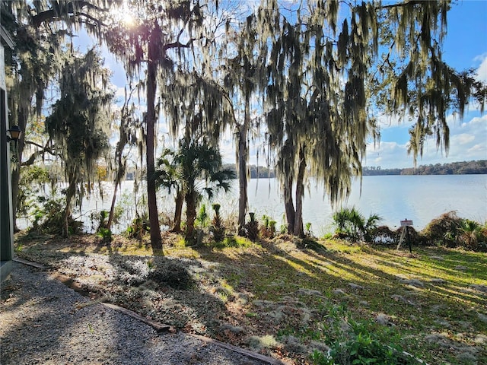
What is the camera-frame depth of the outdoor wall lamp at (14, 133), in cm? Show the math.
Opposite edges: (16, 125), (16, 142)
Actual size parallel to the image plane ≈ 26.2 cm
Apparent size = 142 − 125 = 17 px
Focal length ≈ 270 px
Depth = focal length × actual size ÷ apparent size = 270 × 26.2 ÷ 17 = 416.1 cm
